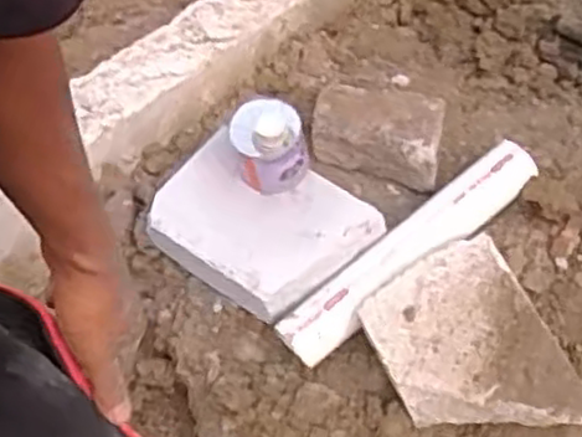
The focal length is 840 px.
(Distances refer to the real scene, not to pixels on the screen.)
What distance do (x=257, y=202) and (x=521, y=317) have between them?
38.0cm

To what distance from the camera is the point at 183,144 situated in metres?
1.368

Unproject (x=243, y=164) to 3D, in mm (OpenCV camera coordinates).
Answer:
(-63, -73, 1141)

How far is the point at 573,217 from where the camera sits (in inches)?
44.35

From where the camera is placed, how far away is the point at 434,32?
57.57 inches

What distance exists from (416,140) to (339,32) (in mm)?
376

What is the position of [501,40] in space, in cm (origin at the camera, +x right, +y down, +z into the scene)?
(35.4, -29.9, 139.7)

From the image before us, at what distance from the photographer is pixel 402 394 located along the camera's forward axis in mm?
1017

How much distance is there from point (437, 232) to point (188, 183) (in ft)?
1.124

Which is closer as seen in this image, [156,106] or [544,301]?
[544,301]

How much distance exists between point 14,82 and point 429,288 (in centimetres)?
71.5

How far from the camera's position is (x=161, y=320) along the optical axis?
3.996 feet

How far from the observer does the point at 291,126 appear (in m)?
1.093

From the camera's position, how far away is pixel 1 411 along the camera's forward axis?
49.4 cm

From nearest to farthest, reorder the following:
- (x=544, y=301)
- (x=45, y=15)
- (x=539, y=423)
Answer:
(x=45, y=15)
(x=539, y=423)
(x=544, y=301)

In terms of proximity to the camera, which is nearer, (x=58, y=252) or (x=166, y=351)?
(x=58, y=252)

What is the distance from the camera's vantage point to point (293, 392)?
42.92 inches

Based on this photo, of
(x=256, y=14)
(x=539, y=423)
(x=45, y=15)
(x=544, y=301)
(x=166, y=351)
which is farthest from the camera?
(x=256, y=14)

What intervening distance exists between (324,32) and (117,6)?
597 mm

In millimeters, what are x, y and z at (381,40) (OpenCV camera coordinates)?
(159, -312, 1471)

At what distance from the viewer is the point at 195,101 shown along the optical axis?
1.359m

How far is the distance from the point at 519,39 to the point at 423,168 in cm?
34.8

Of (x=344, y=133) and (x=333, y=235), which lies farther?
(x=344, y=133)
